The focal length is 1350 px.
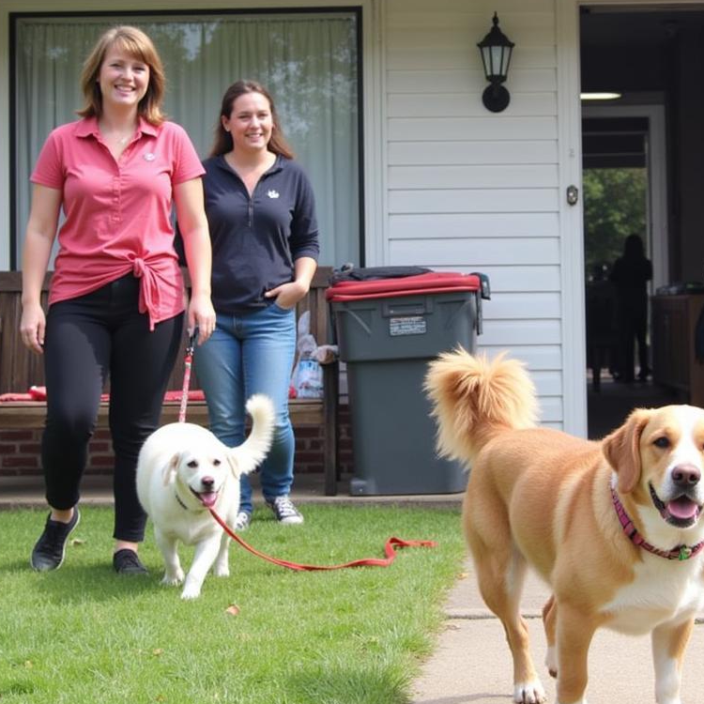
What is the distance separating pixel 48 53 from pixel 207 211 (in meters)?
3.25

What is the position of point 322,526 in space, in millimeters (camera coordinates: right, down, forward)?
(-142, 843, 6566)

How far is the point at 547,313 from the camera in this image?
840 cm

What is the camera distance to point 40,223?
210 inches

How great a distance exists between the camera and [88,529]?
675 cm

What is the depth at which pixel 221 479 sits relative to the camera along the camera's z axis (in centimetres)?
503

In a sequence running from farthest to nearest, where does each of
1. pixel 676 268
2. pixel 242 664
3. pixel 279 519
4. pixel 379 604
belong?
1. pixel 676 268
2. pixel 279 519
3. pixel 379 604
4. pixel 242 664

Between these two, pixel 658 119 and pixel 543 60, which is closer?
pixel 543 60

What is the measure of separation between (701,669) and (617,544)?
3.50 feet

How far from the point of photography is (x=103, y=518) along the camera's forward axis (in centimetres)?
714

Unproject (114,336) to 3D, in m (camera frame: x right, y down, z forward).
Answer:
(-0.93, -0.06, 5.29)

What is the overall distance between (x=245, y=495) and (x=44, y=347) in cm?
166

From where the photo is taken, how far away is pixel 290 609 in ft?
15.4

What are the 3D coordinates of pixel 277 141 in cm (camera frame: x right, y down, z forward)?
(-36, -100, 639)

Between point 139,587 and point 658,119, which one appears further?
point 658,119

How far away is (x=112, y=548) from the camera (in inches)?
241

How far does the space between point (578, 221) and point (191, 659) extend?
16.7 feet

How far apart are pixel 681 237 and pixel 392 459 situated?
25.7ft

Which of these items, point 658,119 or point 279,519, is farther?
point 658,119

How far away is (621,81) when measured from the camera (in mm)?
15456

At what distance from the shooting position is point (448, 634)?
4.51 metres

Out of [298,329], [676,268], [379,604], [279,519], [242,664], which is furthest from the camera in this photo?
[676,268]

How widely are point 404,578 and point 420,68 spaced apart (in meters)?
4.23
